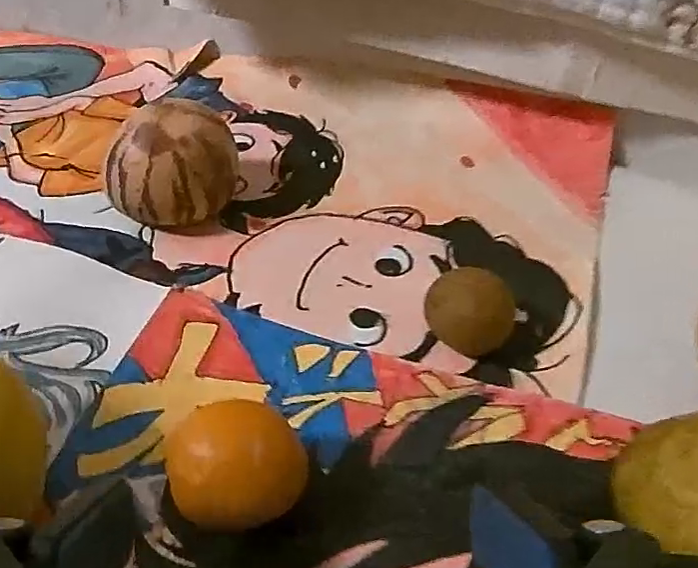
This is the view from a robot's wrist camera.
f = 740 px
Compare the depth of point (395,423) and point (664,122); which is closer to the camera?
Point (395,423)

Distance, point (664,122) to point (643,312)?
Roughly 4.0 inches

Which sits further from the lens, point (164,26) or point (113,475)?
Point (164,26)

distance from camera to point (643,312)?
Roughly 10.1 inches

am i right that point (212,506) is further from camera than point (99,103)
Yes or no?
No

